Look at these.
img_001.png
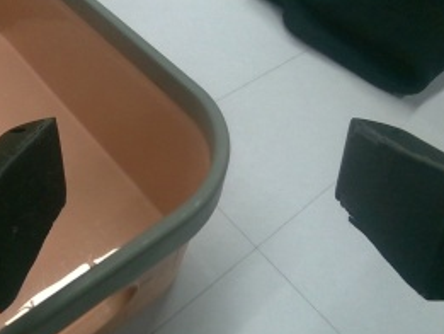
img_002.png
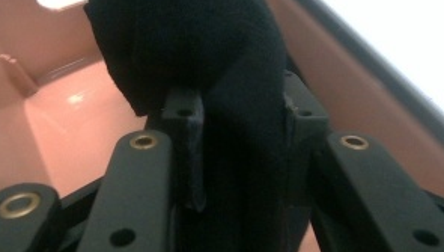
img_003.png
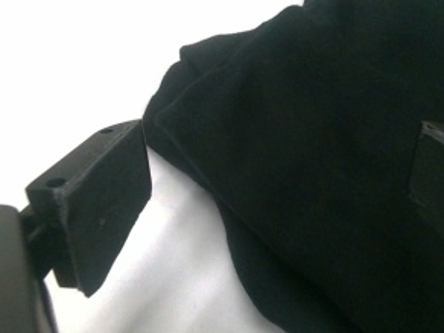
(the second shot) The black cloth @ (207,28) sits 4 inches from the camera.
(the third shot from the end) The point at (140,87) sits 6 inches from the camera.
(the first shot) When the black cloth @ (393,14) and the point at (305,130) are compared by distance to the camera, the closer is the point at (305,130).
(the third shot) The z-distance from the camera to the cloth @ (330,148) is 4 inches.
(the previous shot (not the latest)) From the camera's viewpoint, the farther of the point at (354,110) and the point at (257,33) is the point at (354,110).
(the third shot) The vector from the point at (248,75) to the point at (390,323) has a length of 4 inches.
